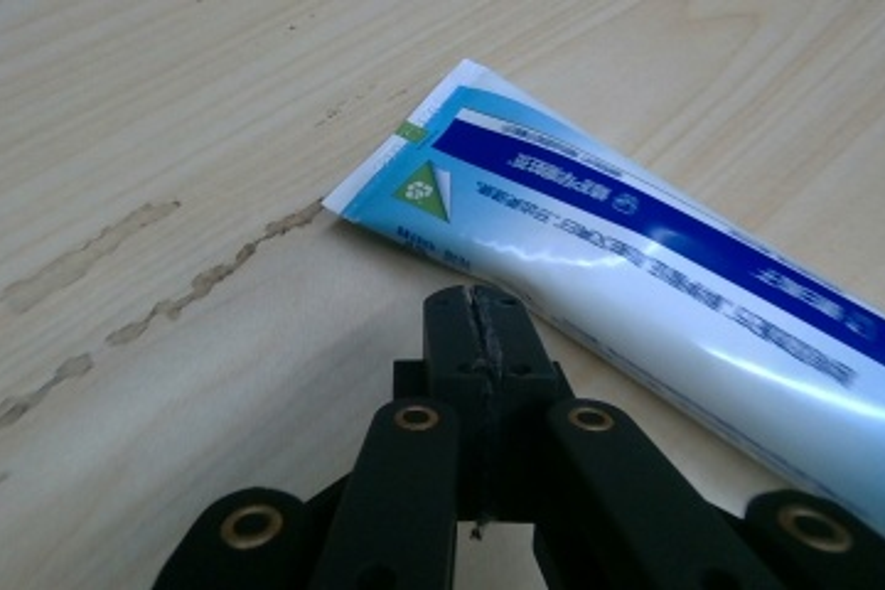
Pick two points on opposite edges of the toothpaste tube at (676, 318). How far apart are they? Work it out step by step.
True size ≈ 4.2 cm
Edge pixels: (640, 379), (733, 226)
Size in pixels = √((733 − 640)² + (379 − 226)²) = 179 px
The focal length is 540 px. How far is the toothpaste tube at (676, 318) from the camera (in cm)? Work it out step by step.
Depth = focal length × true size ÷ size in pixels = 540 × 4.2 ÷ 179 = 12.7 cm
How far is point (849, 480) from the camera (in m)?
0.107
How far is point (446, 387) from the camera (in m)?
0.078
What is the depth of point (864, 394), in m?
0.107
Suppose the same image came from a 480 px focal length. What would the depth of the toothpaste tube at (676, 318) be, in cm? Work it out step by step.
Depth = focal length × true size ÷ size in pixels = 480 × 4.2 ÷ 179 = 11.3 cm
